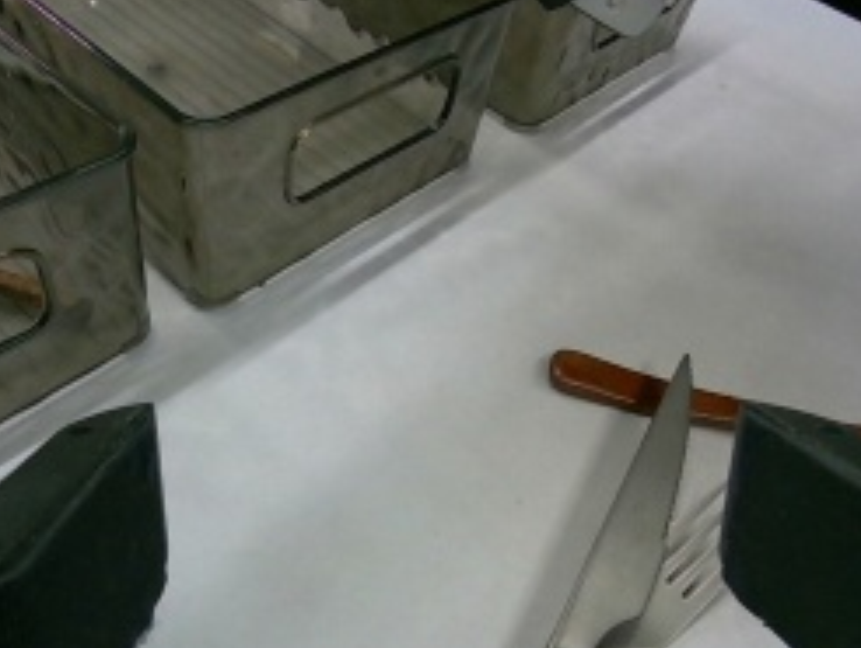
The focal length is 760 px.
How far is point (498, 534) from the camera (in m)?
0.232
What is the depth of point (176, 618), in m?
0.202
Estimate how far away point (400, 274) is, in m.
0.290
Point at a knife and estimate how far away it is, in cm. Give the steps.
Location: (617, 572)
Endpoints: (579, 585), (639, 614)
Apparent size = sqrt((639 - 579)^2 + (614 - 585)^2) = 67 px
Actual size ≈ 1.9 cm
Depth = focal length * actual size / apparent size = 760 * 1.9 / 67 = 21.6 cm
